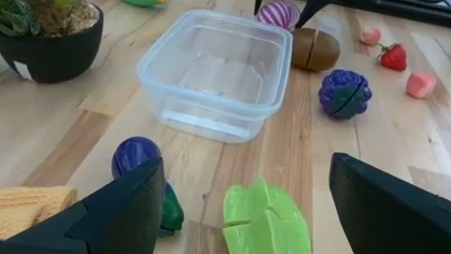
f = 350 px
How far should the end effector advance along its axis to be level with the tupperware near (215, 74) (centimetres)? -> 28.7 cm in the pointing direction.
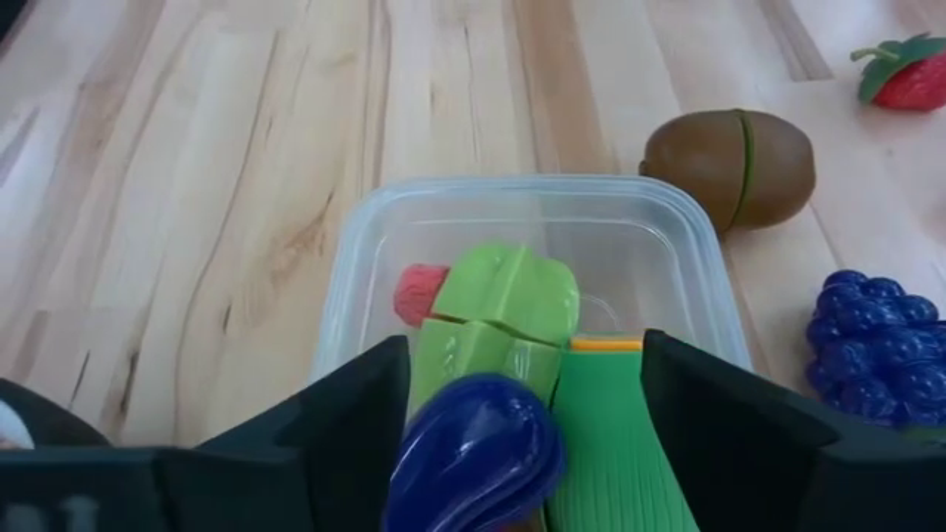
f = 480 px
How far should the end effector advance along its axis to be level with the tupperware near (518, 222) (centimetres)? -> 7.2 cm in the pointing direction.
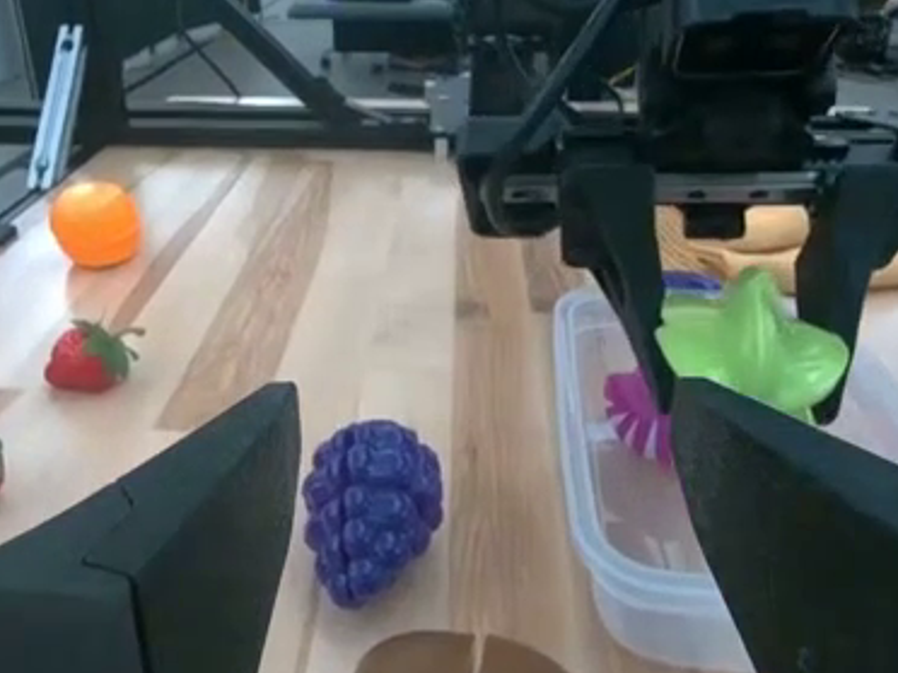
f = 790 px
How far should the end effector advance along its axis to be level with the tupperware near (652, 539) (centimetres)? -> 14.4 cm in the pointing direction.
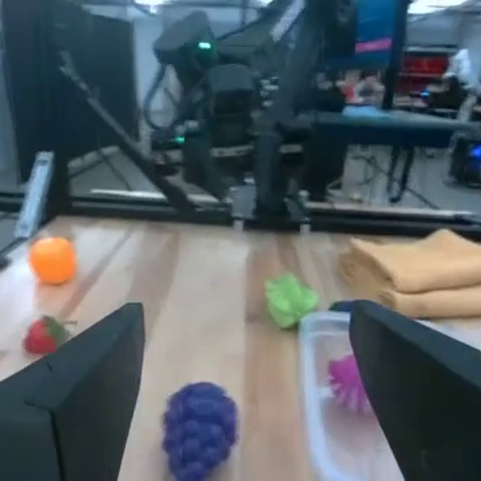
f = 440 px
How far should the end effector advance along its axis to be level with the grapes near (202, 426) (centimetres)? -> 11.0 cm in the pointing direction.
